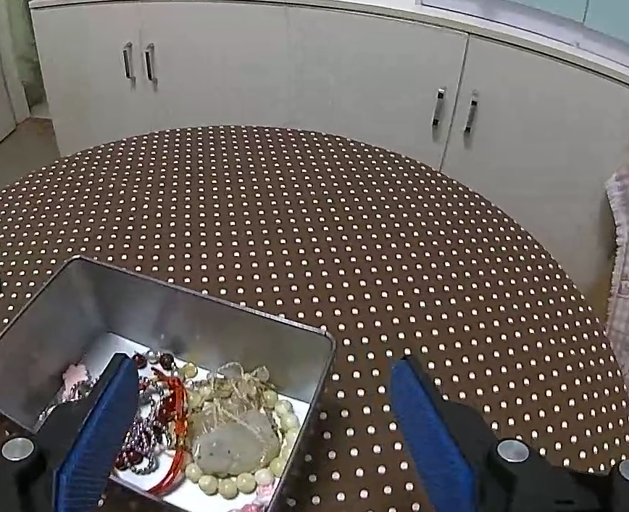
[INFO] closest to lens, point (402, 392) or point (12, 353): Point (402, 392).
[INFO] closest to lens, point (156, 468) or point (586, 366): Point (156, 468).
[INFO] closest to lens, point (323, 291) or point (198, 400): Point (198, 400).
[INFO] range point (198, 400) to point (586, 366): 9.8 inches.
